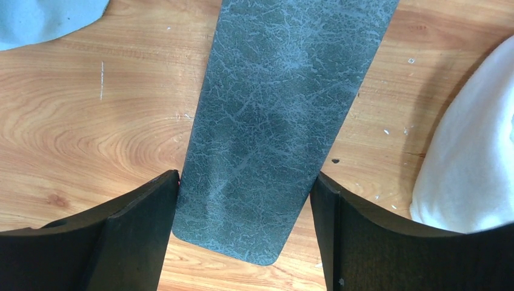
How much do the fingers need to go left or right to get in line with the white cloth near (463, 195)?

102 mm to the right

